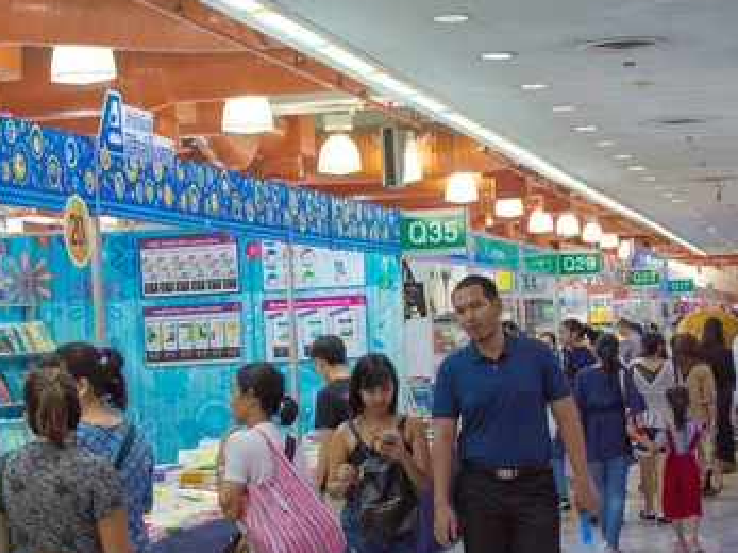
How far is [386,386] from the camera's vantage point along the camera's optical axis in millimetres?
6720

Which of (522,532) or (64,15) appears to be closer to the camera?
(522,532)

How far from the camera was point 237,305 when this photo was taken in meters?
12.5

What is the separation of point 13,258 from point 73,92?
1.35 metres

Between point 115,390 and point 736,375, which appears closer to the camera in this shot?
point 115,390

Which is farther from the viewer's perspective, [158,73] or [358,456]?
[158,73]

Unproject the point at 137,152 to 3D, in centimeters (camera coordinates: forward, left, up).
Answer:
(789, 108, 58)

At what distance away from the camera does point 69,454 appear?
4.32 m

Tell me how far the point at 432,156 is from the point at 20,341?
8402mm

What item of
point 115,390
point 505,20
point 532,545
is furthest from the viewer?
point 505,20

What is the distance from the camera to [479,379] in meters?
6.37

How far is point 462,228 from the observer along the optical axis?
13364mm

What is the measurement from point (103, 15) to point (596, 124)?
16.6ft

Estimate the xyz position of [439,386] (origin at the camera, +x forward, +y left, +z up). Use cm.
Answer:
(650, -27, -42)

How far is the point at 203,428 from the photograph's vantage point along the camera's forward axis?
1256 centimetres

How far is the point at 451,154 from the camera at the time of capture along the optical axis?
19.0 meters

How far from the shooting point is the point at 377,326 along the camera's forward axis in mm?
13203

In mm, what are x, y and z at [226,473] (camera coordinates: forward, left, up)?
(5823, 487, -673)

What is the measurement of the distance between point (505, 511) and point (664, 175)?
12.2 meters

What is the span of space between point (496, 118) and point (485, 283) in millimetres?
6289

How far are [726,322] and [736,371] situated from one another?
23.0 ft

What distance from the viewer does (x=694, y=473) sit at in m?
11.4

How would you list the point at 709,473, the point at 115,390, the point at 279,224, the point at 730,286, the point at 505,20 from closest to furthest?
the point at 115,390 < the point at 505,20 < the point at 279,224 < the point at 709,473 < the point at 730,286
